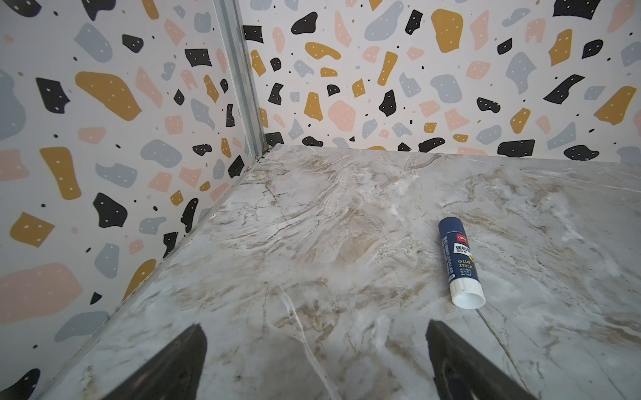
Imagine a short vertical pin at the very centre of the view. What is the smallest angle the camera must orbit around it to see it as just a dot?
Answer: 54 deg
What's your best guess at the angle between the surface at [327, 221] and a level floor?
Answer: 0 deg
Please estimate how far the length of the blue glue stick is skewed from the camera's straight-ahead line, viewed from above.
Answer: 13 deg
